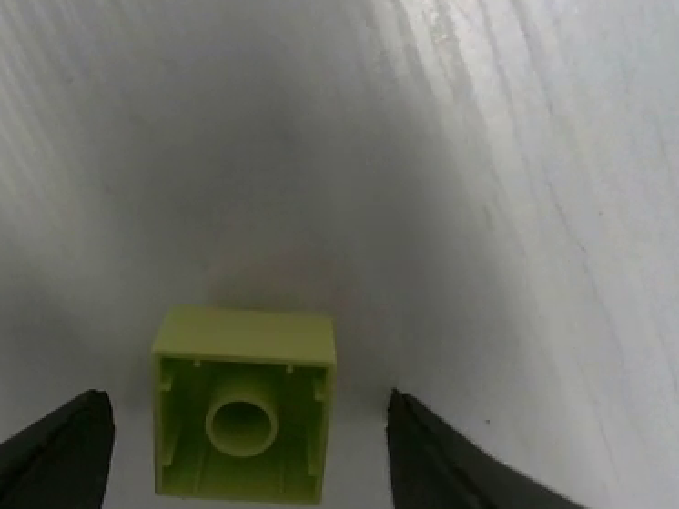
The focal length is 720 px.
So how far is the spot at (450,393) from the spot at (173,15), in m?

Roughly 0.09 meters.

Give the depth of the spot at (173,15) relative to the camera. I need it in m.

Close to 0.12 meters.

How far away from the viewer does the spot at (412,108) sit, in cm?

It's roughly 13 centimeters from the lens.

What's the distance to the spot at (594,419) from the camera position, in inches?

Estimated at 6 inches.

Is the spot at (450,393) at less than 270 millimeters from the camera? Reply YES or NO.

YES

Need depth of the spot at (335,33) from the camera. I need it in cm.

Somewhere near 13 centimeters.

